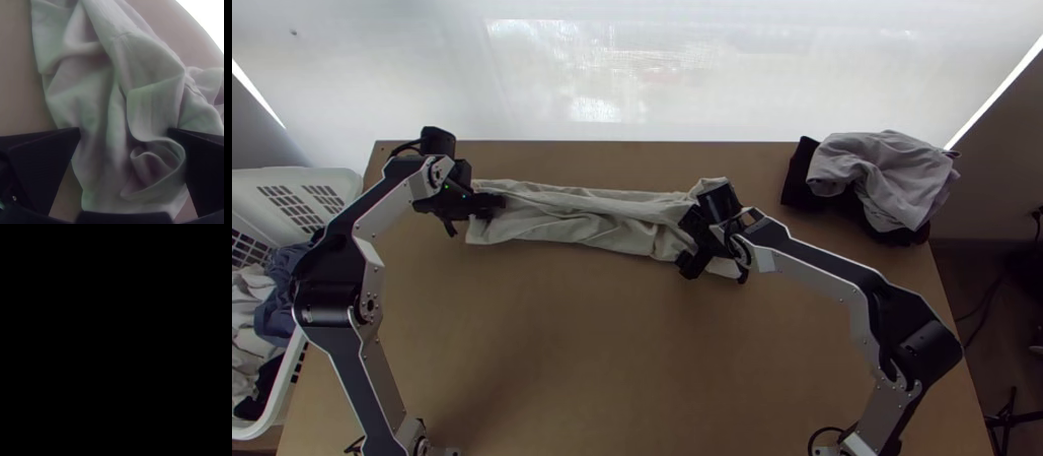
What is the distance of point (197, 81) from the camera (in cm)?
10.8

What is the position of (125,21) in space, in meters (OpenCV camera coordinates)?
(0.010, -0.077, 0.103)

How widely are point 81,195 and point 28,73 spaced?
133 mm

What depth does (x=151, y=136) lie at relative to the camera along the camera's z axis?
9.1 centimetres

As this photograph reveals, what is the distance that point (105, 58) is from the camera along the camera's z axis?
0.111m

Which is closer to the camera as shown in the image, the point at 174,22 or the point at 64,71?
the point at 64,71

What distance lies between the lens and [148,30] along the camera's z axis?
14.4 centimetres

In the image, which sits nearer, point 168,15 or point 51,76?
point 51,76

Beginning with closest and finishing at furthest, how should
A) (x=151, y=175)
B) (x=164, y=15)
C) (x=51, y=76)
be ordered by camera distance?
(x=151, y=175), (x=51, y=76), (x=164, y=15)

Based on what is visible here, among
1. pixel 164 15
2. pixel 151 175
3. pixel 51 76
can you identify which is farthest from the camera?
pixel 164 15

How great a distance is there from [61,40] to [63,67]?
0.027m

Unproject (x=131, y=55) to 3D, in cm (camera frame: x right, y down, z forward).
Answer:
(1.3, -4.0, 9.4)

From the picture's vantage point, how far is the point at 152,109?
0.092m

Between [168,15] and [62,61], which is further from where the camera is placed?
[168,15]

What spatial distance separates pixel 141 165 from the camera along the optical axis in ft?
0.284

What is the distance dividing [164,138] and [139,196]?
4.4 centimetres

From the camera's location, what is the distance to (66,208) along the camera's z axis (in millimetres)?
112

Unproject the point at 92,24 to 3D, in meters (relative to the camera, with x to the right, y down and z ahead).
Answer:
(-0.019, -0.077, 0.109)

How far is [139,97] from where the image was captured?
0.091 metres

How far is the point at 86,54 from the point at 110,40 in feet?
0.080

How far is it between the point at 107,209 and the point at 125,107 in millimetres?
80

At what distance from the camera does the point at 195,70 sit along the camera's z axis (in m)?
0.116
